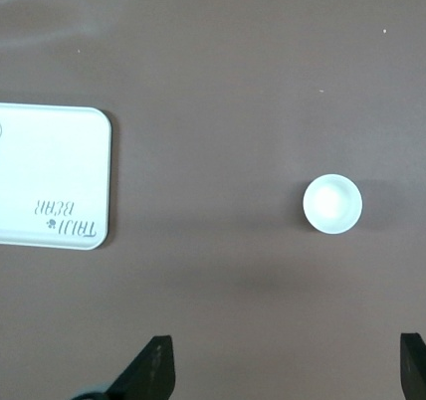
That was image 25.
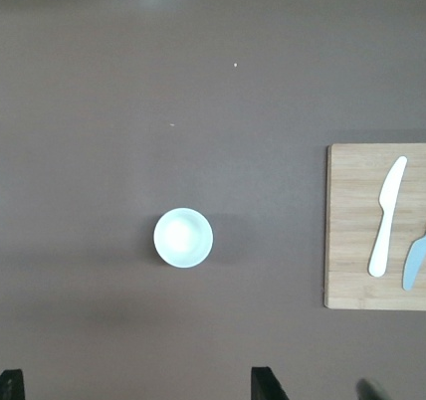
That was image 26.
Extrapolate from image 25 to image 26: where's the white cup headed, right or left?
left
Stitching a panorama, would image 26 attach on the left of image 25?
no
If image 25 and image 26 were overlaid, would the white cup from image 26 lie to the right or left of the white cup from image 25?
left
